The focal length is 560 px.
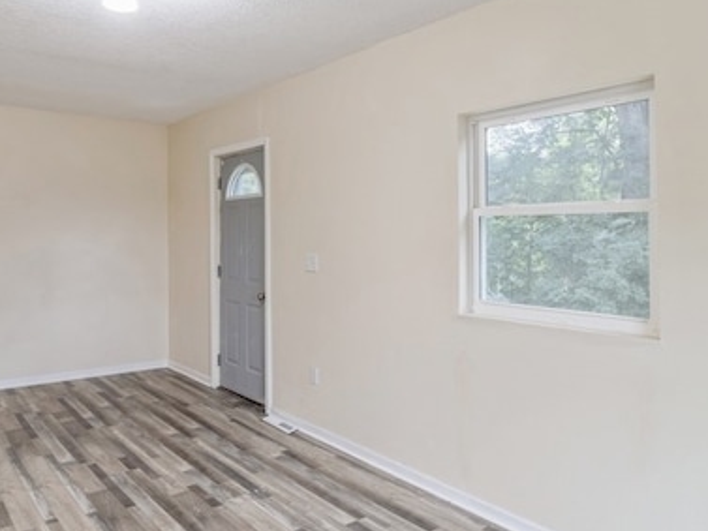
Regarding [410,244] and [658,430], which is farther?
[410,244]

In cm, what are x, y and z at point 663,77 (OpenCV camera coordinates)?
(114, -70, 220)

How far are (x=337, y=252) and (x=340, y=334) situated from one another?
21.2 inches

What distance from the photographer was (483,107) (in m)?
2.78

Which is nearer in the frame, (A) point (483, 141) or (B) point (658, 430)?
(B) point (658, 430)

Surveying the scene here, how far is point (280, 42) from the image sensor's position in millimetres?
3227

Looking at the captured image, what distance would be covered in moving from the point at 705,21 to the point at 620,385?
1.38m

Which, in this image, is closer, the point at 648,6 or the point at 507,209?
the point at 648,6

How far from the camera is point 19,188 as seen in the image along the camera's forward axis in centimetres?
473

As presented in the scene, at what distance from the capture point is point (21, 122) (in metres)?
4.71

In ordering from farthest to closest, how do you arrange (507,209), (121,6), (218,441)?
(218,441), (507,209), (121,6)

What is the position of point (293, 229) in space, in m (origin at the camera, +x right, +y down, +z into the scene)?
(-0.45, -0.26, 4.01)

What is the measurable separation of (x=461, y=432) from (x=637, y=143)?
1571mm

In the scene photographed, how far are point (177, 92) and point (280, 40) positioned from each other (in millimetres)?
1490

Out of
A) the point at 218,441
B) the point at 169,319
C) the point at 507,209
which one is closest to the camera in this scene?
the point at 507,209

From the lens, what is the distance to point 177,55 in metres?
3.40

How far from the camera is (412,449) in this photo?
3.17m

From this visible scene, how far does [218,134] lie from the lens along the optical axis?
15.8 ft

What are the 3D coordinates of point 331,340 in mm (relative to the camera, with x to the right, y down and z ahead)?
(-163, 496, 3712)

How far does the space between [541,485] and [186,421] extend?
8.28ft

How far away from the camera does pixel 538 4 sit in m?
2.56

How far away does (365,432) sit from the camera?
345 cm

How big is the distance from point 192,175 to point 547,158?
3581mm
